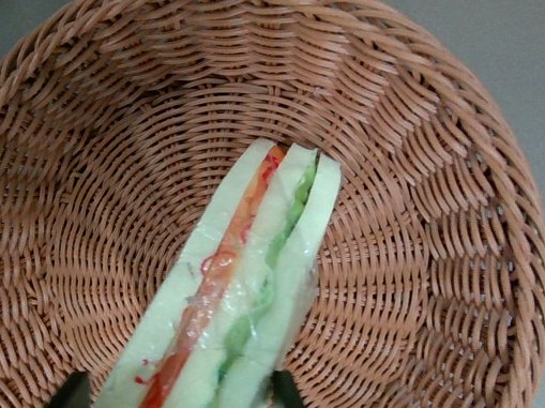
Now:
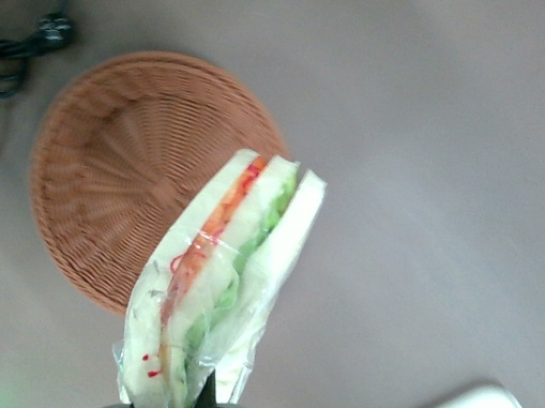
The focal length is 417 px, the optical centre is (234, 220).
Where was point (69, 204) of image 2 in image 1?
[17, 236]
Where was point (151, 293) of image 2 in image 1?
moved
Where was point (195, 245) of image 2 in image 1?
moved
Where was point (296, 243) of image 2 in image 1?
moved
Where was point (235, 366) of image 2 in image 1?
moved
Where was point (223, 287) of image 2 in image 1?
moved
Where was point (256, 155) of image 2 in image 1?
moved
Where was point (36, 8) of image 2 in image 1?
out of view
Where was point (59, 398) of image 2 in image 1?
out of view
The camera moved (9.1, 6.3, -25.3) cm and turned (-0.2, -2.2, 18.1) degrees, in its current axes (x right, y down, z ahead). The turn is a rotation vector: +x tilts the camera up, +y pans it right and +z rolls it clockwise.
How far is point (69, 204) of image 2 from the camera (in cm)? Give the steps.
Same point in image 1: (17, 236)
Lens distortion: small
Corrected for the turn = (17, 236) rotated by (0.2, 2.2, -18.1) degrees = (52, 297)
Parallax in y = 297 − 204 = 93 px
Pixels from centre = 297 − 220 = 77 px
Depth = (focal length × move down − pixels from centre × move ahead) / parallax = (417 × 6.3 − 77 × (-25.3)) / 93 = (2627.1 − (-1948.1)) / 93 = 4575.2 / 93 = 49.2 cm
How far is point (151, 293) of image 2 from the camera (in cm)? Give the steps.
Same point in image 1: it moved, so can't triangulate
Estimated depth ≈ 14.3 cm
